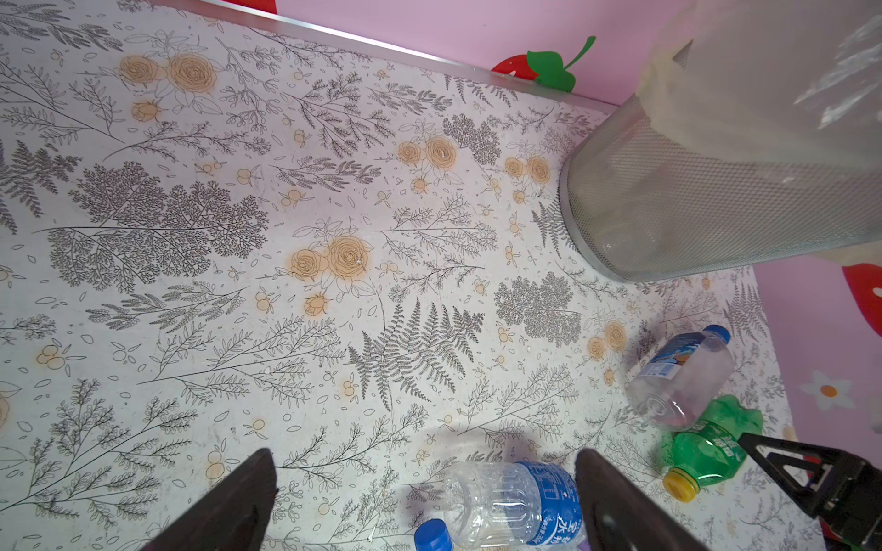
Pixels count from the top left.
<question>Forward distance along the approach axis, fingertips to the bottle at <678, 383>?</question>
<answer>Approximately 21.4 centimeters.</answer>
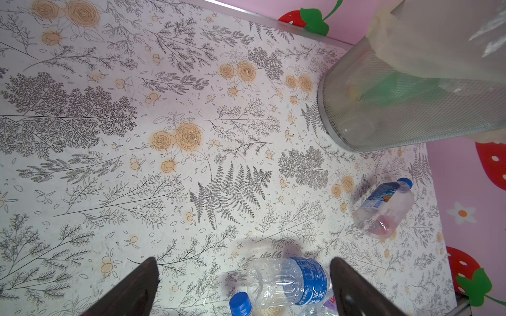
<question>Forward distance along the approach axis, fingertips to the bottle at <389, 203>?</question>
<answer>Approximately 23.3 centimeters.</answer>
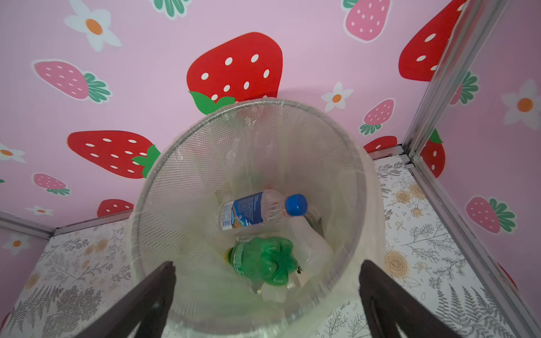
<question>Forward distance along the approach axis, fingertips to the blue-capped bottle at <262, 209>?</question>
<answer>Approximately 16.7 centimeters.</answer>
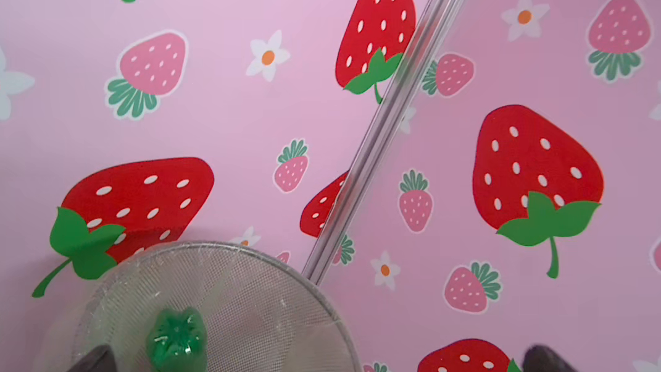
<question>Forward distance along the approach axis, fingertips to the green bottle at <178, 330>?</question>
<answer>Approximately 23.7 centimeters.</answer>
